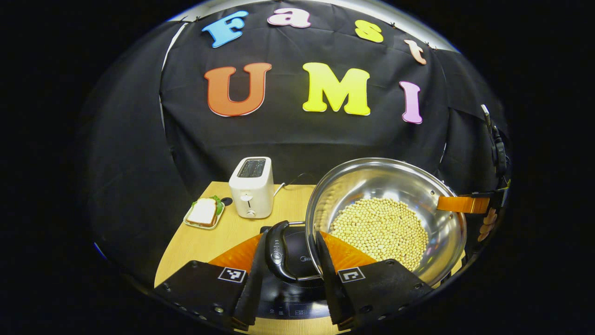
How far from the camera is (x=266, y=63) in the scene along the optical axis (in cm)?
47.8

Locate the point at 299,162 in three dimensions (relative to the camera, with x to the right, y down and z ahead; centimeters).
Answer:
(1.8, -4.4, 73.3)

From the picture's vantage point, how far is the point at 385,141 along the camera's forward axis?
68.2cm

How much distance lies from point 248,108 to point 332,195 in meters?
0.567

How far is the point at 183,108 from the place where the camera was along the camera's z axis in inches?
19.66

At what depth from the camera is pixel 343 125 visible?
0.660 metres

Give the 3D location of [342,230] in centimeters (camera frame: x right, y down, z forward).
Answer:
(6.9, 10.2, 19.6)

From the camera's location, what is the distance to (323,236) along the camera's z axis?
12.5 cm

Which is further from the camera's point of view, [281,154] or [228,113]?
[281,154]

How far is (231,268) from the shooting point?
0.211ft

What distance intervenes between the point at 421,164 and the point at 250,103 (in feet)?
3.383

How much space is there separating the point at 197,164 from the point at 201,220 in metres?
0.404

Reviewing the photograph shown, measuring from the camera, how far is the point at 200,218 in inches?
15.27

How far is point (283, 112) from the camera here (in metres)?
0.613

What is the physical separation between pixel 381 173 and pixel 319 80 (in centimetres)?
55.6

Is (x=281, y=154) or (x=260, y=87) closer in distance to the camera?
(x=260, y=87)

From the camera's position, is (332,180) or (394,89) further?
(394,89)
